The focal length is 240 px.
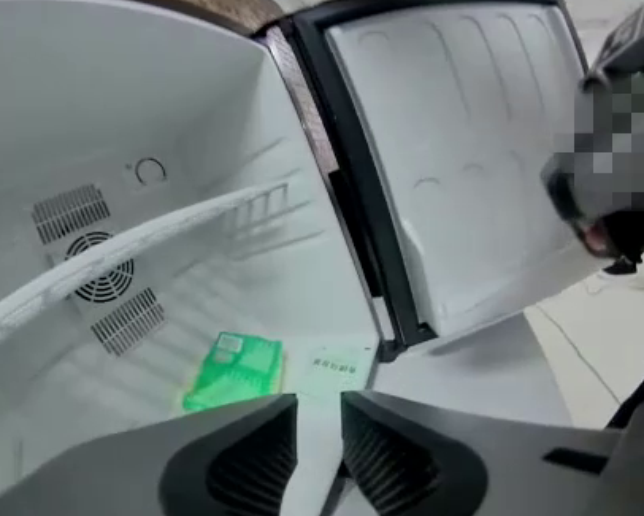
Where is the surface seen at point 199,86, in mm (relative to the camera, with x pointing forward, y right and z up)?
(241, -145, 213)

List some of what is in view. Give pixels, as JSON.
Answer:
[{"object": "flat green packet", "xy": [232, 370]}]

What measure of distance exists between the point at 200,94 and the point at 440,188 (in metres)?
0.31

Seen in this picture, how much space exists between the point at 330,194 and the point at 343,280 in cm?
10.4

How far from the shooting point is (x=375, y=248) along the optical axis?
0.29 meters

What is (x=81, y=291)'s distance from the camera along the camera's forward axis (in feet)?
0.68

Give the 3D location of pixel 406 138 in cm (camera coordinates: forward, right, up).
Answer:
(25.4, 9.6, 13.5)

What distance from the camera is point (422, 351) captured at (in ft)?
0.99

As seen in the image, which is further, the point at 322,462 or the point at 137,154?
the point at 137,154

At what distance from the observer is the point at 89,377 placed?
0.19m

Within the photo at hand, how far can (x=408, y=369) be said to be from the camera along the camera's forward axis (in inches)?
11.14

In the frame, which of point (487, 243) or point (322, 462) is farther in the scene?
point (487, 243)

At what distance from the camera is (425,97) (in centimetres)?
23.7

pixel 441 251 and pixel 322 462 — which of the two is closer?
pixel 322 462

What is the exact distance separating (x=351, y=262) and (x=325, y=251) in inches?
1.30

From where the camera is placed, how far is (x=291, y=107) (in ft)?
0.78

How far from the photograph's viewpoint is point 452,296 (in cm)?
29.2

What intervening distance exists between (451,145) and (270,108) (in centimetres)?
20.7
